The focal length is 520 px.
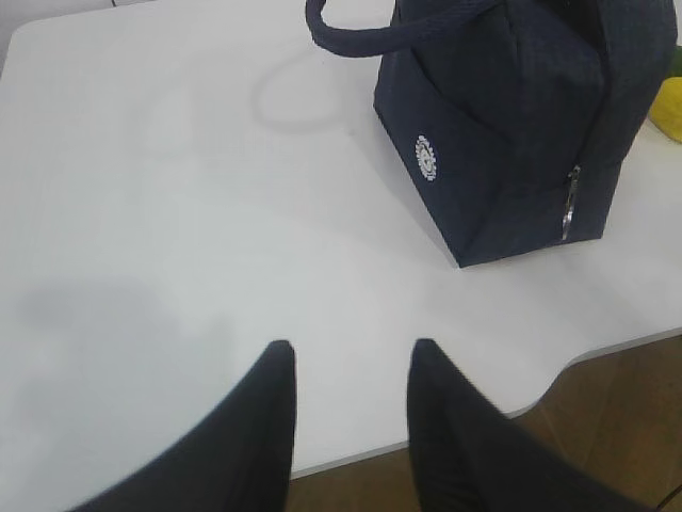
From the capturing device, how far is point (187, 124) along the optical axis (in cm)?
51.2

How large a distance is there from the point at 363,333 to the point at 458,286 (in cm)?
8.2

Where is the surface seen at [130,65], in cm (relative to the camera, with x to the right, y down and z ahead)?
(-22.7, -18.7, 57.1)

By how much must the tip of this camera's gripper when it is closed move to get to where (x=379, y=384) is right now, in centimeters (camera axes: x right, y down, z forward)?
(2.4, 6.6, 23.3)

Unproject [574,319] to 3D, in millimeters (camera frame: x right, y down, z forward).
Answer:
(168, 58, 379)

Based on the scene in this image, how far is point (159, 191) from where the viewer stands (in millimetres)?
461

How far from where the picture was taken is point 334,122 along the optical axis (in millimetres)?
508

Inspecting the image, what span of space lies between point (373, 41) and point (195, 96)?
0.940 ft

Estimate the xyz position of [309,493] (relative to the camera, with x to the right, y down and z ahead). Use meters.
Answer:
(-0.019, 0.155, 0.322)

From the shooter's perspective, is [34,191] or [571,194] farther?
[34,191]

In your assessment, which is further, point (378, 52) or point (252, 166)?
point (252, 166)

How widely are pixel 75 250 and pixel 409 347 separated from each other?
0.277 meters

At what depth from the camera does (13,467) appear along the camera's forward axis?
0.328 metres

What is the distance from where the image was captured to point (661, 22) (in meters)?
0.298

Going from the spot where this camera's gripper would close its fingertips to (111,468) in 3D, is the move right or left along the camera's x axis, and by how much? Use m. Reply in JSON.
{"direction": "left", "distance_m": 0.144}

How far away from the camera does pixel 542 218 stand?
0.363 metres

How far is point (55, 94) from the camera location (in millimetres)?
545

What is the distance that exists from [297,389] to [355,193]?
0.586 ft

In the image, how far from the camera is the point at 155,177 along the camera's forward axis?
1.546 feet

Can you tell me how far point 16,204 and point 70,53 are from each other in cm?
21.8

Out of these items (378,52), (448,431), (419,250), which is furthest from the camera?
(419,250)

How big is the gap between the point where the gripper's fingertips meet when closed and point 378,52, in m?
0.237

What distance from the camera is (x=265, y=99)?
0.530 meters

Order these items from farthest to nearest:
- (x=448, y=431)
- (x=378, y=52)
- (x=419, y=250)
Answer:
(x=419, y=250)
(x=378, y=52)
(x=448, y=431)

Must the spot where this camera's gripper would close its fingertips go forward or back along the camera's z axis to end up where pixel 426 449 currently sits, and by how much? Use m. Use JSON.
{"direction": "back", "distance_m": 0.024}

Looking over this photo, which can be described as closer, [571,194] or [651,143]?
[571,194]

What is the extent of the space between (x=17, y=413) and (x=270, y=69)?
0.388 m
